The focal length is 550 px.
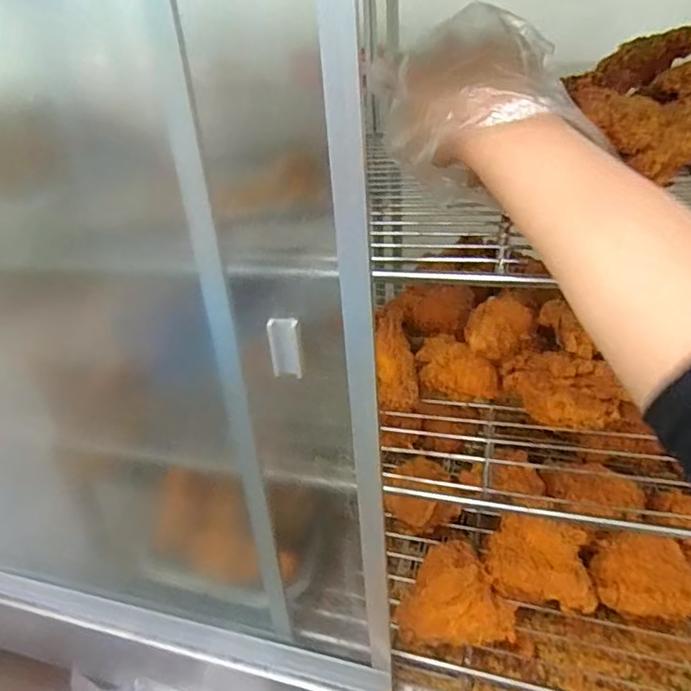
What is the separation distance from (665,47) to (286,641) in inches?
23.84

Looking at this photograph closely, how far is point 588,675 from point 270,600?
29.3 centimetres

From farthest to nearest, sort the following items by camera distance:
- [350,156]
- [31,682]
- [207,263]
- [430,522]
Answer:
[31,682] → [430,522] → [207,263] → [350,156]

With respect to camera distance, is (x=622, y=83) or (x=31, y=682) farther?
(x=31, y=682)

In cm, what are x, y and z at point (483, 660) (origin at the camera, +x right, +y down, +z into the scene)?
(12.6, 29.4, 52.3)

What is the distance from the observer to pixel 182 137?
0.272 meters

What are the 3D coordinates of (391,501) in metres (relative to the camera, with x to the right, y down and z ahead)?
(0.049, 0.172, 0.609)

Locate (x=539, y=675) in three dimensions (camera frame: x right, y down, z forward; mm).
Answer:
(174, 299, 513)

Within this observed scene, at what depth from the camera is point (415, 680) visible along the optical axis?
50.8 centimetres

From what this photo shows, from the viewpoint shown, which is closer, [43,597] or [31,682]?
[43,597]

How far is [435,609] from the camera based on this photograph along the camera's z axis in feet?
1.596

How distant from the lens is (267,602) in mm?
487

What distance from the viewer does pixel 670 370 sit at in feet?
0.662

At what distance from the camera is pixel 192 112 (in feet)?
0.888

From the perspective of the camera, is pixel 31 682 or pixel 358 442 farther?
pixel 31 682

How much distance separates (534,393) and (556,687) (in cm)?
26.7

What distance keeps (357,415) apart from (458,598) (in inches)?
10.14

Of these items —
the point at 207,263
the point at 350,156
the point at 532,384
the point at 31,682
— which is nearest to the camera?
the point at 350,156

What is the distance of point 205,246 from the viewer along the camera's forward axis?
0.307 meters

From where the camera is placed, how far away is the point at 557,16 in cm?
102.0

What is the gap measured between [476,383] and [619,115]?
0.782 ft

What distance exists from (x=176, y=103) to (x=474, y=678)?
1.708 feet

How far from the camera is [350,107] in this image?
9.57 inches
